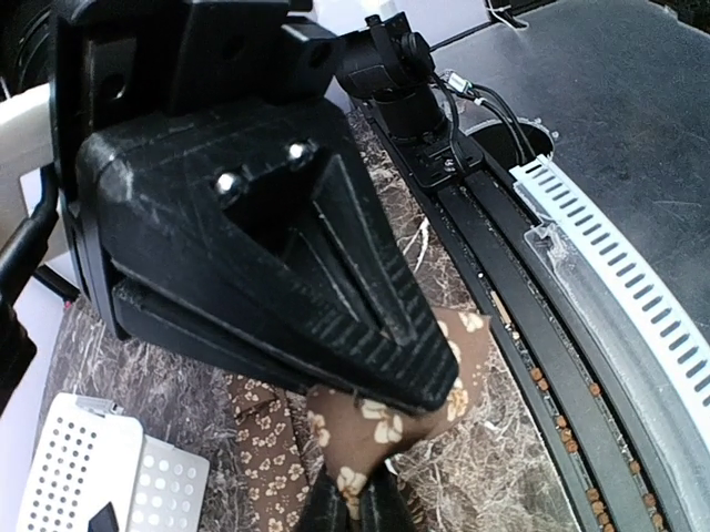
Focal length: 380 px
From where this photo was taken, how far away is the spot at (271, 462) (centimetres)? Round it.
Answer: ~26 centimetres.
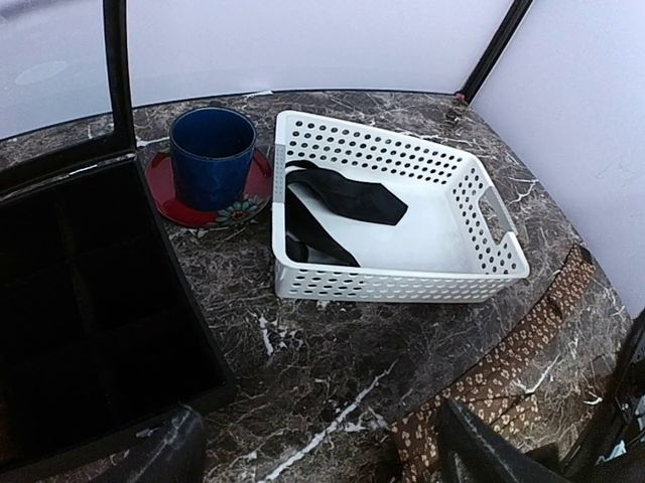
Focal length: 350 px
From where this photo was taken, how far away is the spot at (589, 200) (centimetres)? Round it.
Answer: ~61 centimetres.
